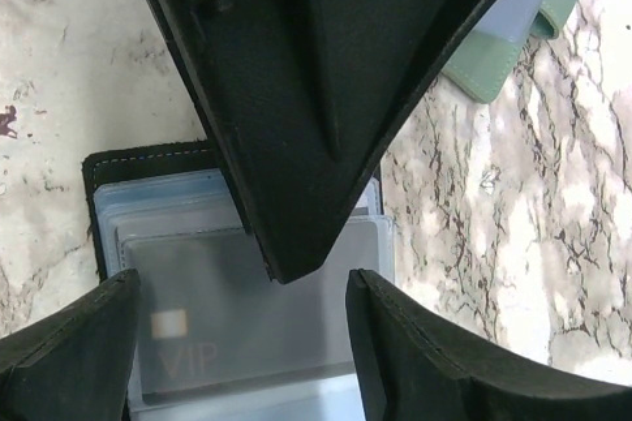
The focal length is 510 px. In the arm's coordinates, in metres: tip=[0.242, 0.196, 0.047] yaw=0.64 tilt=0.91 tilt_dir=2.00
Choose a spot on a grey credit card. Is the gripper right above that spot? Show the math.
Grey credit card: at (223, 329)
Spot straight below the gripper: (232, 276)
Gap right in the image ~ -0.003 m
Gap up in the image ~ -0.018 m
Image right, in the arm's axes = (cos(yaw), sin(yaw)) = (cos(0.64), sin(0.64)) = (0.802, 0.597)
Image up, in the arm's axes = (-sin(yaw), cos(yaw)) = (-0.597, 0.802)
Move = gap right * image right + gap up * image up = -0.003 * (0.802, 0.597) + (-0.018) * (-0.597, 0.802) = (0.008, -0.016) m
Goal = tip + move = (0.242, 0.196) + (0.008, -0.016) = (0.250, 0.180) m
Distance to move = sqrt(0.008**2 + (-0.016)**2) = 0.018 m
Lined up (within 0.02 m)? 0.018 < 0.02, so yes
